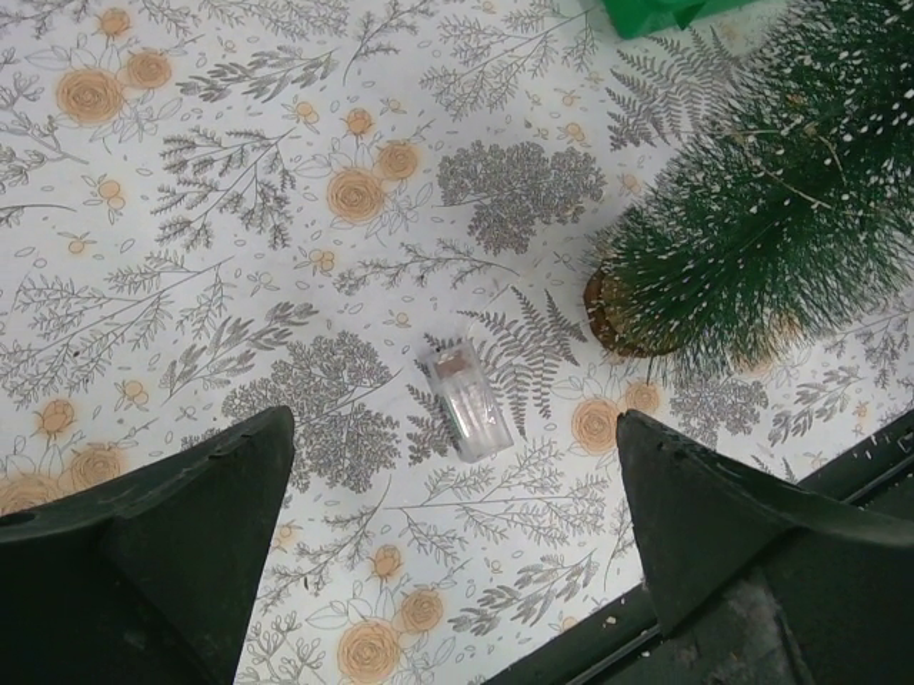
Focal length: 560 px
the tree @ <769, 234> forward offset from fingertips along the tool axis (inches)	4
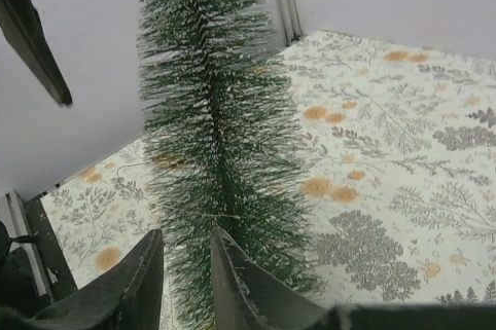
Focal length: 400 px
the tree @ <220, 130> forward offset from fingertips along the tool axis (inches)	4
